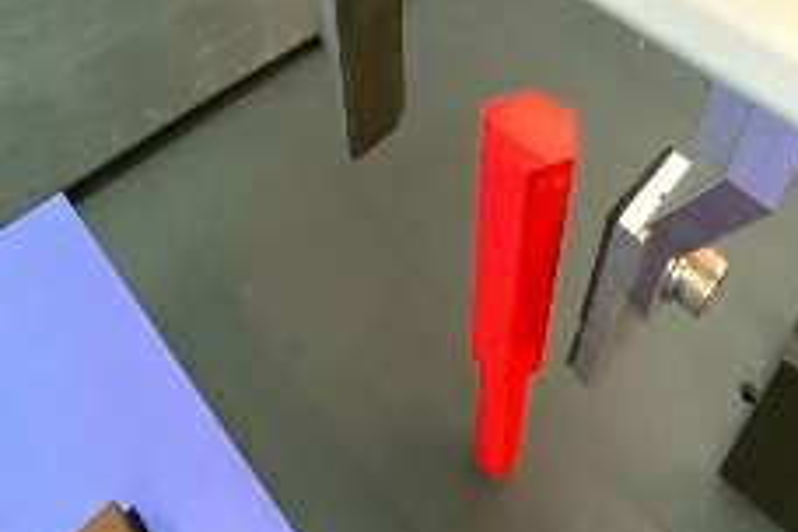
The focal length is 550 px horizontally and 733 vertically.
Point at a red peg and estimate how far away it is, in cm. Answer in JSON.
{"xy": [530, 145], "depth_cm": 11.2}
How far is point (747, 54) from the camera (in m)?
0.063
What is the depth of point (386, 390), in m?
0.205
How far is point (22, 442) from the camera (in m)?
0.134
